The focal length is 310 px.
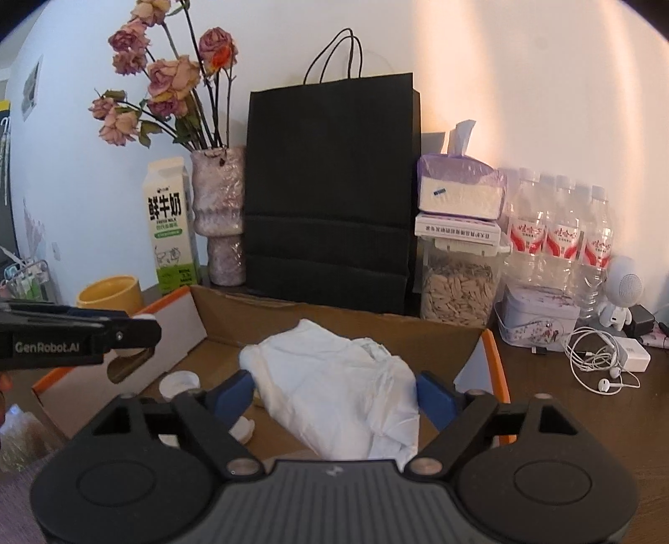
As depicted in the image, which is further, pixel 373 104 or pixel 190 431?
pixel 373 104

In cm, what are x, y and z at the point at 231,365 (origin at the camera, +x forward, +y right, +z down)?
(32.5, -11.5, 6.9)

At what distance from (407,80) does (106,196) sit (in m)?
0.933

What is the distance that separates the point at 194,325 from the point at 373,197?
27.2 centimetres

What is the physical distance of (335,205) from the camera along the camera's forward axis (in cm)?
40.4

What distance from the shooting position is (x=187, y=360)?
328mm

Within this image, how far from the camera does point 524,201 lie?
0.383 metres

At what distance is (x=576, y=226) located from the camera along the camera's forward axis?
0.354m

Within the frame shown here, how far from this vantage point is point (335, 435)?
0.112 metres

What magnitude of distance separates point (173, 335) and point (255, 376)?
0.237 m

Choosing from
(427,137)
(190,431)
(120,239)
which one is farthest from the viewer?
(120,239)

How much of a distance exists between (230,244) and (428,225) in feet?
1.098

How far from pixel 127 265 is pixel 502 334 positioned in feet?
3.275

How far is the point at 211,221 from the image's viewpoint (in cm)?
47.2

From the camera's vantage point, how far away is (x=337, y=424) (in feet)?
0.376

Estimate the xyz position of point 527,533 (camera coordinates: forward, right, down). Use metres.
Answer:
(0.033, 0.031, 0.038)

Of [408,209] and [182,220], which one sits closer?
[408,209]

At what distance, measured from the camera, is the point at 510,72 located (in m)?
0.326

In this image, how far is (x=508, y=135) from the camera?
373 mm

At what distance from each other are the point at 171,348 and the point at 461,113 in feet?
1.689

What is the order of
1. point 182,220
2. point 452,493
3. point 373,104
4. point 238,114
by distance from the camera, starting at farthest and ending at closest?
1. point 238,114
2. point 182,220
3. point 373,104
4. point 452,493

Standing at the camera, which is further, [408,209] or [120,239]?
[120,239]

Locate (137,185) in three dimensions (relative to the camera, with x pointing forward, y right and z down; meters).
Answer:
(0.679, -0.542, -0.320)
